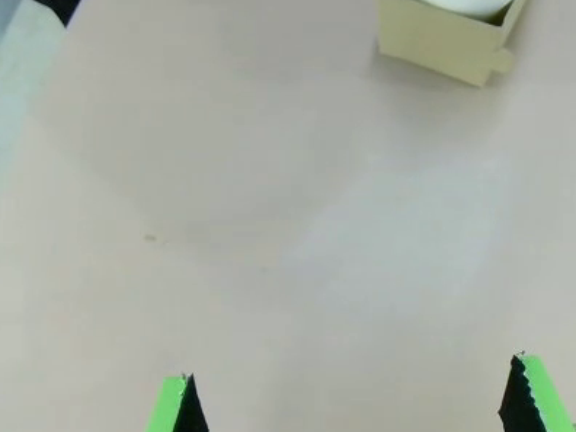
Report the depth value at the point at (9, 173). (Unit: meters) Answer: ~0.436 metres.
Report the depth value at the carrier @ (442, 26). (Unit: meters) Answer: ~0.306 metres.
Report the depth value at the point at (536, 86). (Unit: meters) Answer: ~0.355 metres.
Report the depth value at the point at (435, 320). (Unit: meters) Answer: ~0.345 metres.
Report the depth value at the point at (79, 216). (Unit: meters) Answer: ~0.413 metres.
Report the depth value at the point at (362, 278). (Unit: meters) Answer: ~0.359 metres.
